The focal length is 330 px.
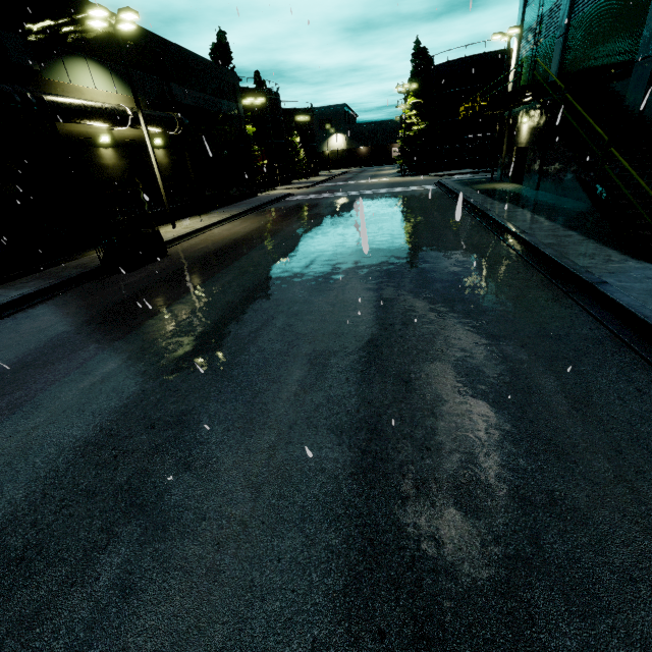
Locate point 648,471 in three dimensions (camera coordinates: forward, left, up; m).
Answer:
(3.36, -3.32, -1.50)

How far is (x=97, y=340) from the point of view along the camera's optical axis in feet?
24.1

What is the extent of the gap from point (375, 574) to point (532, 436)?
246cm

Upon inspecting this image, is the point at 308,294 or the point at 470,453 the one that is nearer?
the point at 470,453

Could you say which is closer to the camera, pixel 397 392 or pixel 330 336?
pixel 397 392

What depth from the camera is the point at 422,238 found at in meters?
12.9

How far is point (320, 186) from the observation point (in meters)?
42.9

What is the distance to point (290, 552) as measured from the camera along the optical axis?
2977 millimetres

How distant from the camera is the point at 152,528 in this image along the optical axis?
331cm

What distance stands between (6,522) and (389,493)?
4.13 meters

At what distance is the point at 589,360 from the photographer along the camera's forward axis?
16.7ft

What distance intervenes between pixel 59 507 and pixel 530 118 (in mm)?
28601

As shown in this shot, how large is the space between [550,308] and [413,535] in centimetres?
582

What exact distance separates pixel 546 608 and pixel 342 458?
2.10m

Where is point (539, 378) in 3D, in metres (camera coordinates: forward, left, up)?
(4.80, -3.15, -0.77)

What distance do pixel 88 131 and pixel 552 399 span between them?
72.5 ft

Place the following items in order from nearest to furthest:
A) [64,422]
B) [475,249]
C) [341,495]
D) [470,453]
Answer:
[341,495], [470,453], [64,422], [475,249]

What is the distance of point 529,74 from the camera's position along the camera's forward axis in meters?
21.0

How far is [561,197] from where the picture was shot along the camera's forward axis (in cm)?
1703

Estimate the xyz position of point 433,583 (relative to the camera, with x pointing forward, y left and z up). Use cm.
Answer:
(267, -88, -210)

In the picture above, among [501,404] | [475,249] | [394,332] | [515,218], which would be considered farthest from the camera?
[515,218]

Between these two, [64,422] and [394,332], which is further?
[394,332]

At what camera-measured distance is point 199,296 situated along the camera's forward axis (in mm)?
9320
